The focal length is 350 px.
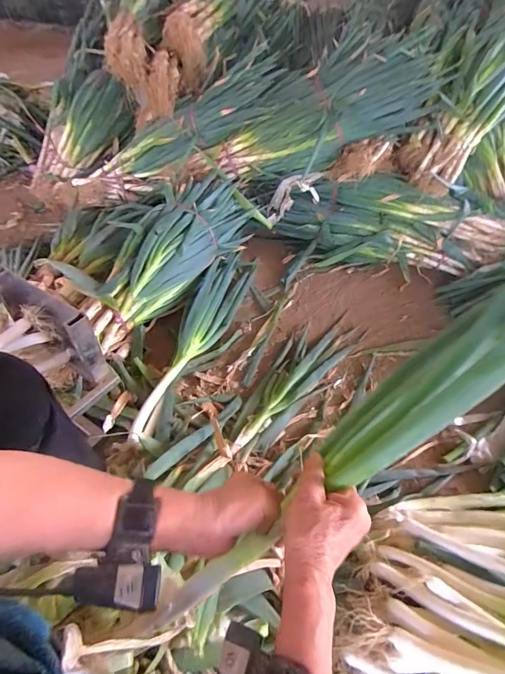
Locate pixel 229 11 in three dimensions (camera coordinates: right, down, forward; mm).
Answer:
(-99, -1368, 1471)

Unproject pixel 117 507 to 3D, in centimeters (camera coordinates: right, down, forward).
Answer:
(-11.9, 15.0, 30.8)

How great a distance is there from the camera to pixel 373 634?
53.7cm

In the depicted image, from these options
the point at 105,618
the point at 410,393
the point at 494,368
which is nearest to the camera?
the point at 494,368

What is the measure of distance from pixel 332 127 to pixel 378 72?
0.23 m

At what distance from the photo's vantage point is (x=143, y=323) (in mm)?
1112

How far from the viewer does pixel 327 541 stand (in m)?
0.32

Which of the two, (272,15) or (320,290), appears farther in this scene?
(272,15)

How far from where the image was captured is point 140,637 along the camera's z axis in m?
0.42

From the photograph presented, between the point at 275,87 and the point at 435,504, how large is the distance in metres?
1.43

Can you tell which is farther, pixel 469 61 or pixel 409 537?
pixel 469 61

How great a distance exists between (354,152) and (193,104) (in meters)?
0.65

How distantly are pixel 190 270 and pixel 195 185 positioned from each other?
321 mm

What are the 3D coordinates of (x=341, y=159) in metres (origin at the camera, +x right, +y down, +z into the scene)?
(0.346, -0.690, 1.365)

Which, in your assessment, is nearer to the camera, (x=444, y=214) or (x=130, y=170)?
(x=444, y=214)

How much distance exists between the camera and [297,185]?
54.61 inches

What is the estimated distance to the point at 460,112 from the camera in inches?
48.50

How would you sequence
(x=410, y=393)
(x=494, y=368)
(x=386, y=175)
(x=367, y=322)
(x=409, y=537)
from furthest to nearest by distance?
1. (x=386, y=175)
2. (x=367, y=322)
3. (x=409, y=537)
4. (x=410, y=393)
5. (x=494, y=368)

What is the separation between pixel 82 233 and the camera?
50.85 inches

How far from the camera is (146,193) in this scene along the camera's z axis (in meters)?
1.42

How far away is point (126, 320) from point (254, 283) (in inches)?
19.06

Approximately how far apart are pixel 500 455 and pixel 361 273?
0.78 meters

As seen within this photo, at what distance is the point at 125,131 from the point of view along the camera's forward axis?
1.53 m
